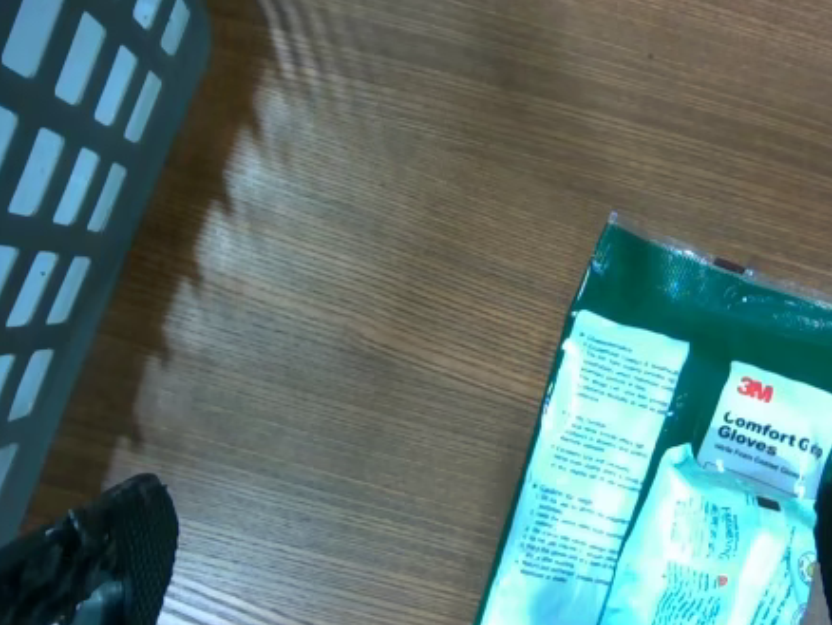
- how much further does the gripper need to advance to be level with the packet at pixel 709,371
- 15.7 centimetres
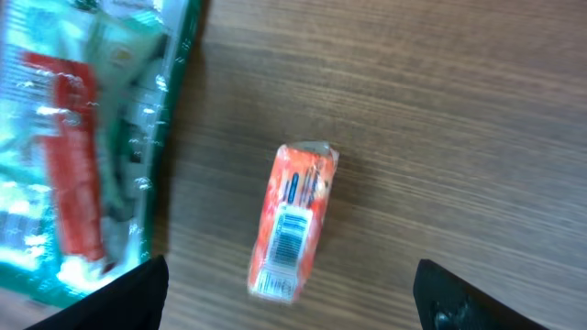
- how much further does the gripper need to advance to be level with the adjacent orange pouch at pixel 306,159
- 4.9 centimetres
